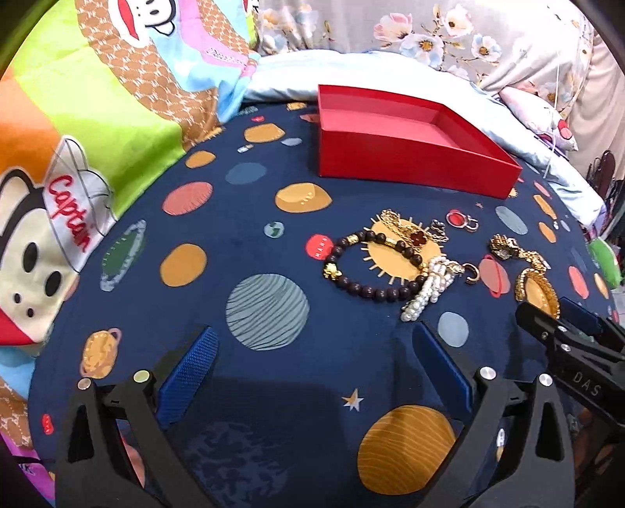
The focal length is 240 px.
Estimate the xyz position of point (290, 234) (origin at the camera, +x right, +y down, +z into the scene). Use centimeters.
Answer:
(-1.6, -1.4, 17.1)

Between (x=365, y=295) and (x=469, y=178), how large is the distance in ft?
0.606

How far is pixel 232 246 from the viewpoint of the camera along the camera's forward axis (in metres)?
0.161

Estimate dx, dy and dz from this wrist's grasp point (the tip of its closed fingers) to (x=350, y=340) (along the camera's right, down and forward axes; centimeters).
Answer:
(2.1, 1.2, -0.6)

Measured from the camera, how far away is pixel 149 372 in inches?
2.47

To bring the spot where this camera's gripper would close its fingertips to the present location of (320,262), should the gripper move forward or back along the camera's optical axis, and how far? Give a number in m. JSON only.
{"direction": "forward", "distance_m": 0.027}

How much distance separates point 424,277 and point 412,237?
3.9 centimetres

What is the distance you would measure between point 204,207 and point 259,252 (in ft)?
0.243

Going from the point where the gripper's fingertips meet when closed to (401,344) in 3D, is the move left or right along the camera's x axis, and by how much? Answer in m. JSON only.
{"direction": "right", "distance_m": 0.051}

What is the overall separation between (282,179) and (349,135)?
75 mm

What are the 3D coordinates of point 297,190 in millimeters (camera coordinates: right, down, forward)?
(-13, -56, 206)

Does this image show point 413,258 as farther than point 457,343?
Yes

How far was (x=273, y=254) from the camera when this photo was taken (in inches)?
6.25

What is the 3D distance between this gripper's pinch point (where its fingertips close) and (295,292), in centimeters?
1.9

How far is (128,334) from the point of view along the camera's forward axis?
11.2 centimetres

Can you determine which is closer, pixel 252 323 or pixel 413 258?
pixel 252 323

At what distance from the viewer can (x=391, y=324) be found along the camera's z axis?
0.131 m

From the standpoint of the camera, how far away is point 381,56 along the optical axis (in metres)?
0.798

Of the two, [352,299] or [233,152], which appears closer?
[352,299]

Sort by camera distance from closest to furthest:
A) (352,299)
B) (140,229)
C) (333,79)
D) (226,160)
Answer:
1. (352,299)
2. (140,229)
3. (226,160)
4. (333,79)

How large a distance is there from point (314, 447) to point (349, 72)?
2.393ft

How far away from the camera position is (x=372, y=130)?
310 mm

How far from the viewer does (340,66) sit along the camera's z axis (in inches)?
24.19

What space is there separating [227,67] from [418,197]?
0.471m

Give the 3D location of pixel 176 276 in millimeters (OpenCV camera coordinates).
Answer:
(-91, 15, 143)

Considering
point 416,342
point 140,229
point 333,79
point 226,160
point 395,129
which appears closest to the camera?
point 416,342

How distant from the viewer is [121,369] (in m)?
0.097
